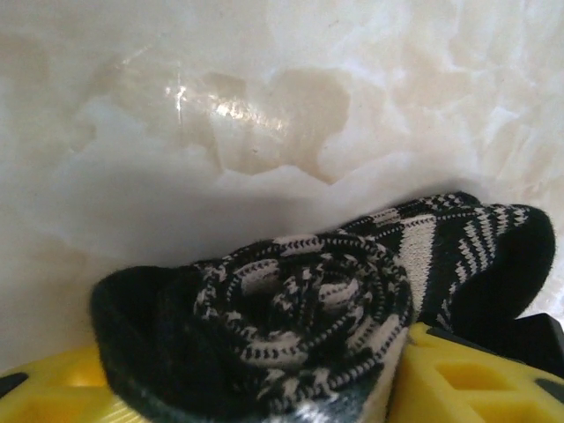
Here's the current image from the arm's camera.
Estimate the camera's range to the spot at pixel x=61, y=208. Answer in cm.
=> It's roughly 6.5cm from the lens.
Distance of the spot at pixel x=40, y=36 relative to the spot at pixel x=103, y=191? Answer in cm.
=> 2.7cm or so.
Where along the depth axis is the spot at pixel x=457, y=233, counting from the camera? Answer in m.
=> Its depth is about 0.117m.
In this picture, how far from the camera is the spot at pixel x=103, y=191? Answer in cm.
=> Roughly 6.8cm.
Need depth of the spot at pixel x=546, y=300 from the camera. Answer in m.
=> Depth: 0.280m.
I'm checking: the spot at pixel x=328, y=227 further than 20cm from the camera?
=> No
